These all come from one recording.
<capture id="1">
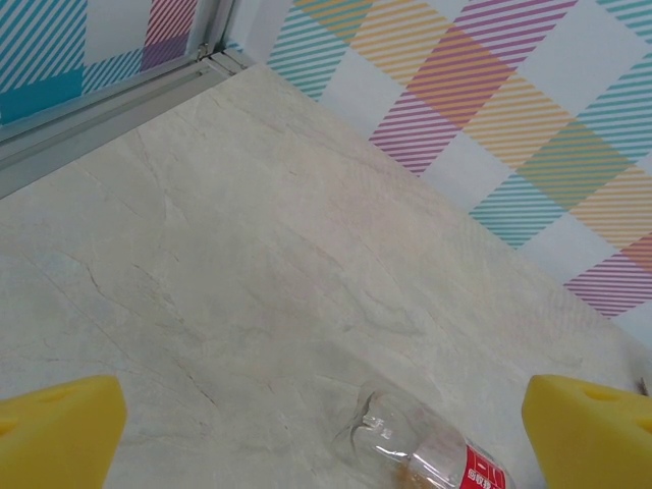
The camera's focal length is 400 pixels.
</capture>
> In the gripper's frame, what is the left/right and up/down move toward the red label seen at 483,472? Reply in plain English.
Move 9.9 centimeters right and 15.7 centimeters down to align with the red label seen at 483,472.
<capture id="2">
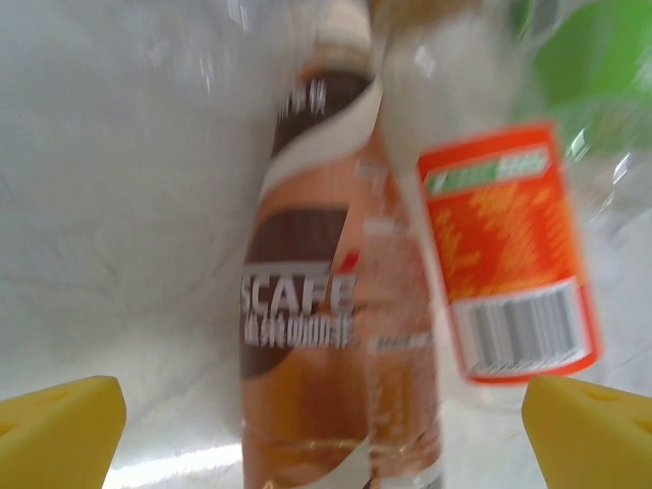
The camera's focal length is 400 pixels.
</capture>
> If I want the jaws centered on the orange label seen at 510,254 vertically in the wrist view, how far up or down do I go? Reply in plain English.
A correction of 2.0 centimeters up.
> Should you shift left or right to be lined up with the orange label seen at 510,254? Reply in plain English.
I'd say right.
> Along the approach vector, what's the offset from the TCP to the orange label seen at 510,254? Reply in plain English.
3.4 centimeters.
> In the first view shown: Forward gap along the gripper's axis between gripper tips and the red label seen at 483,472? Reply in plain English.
Around 8.8 centimeters forward.
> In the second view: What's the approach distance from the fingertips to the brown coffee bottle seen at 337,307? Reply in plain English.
Something like 1.4 centimeters.
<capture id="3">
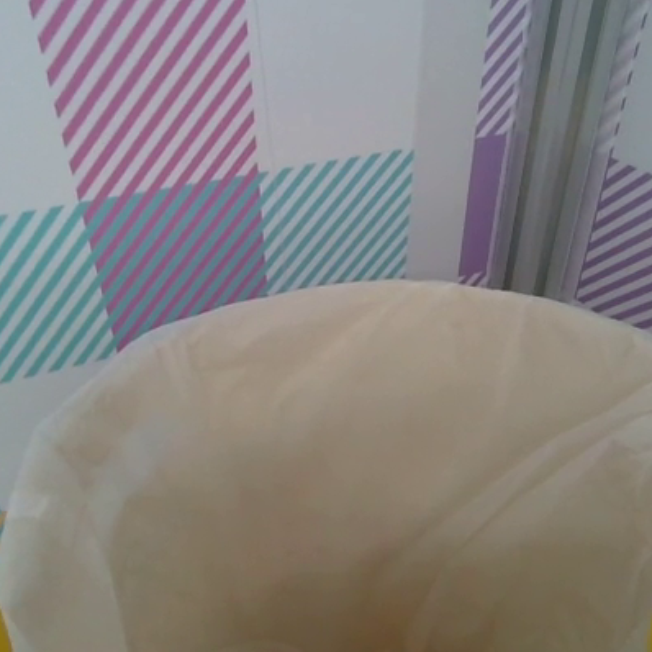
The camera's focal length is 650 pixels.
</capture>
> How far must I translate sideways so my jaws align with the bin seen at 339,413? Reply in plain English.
1.1 centimeters right, roughly.
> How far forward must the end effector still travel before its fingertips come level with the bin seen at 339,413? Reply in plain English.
Looks like 23.8 centimeters.
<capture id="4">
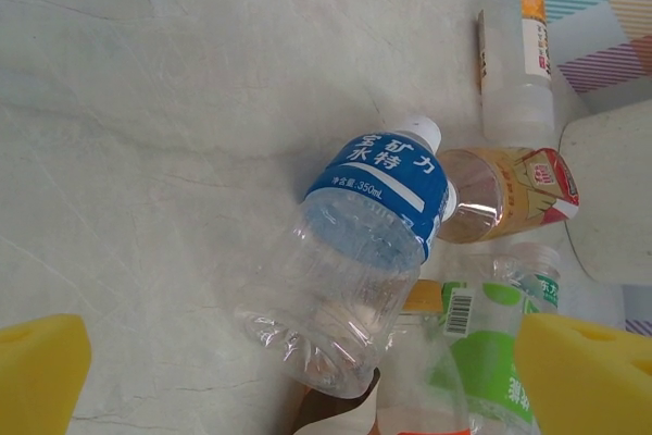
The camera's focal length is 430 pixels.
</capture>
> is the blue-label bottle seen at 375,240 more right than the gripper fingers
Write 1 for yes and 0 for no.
1
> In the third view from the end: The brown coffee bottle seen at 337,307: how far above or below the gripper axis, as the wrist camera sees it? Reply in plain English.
Shift 1.6 centimeters up to line up.
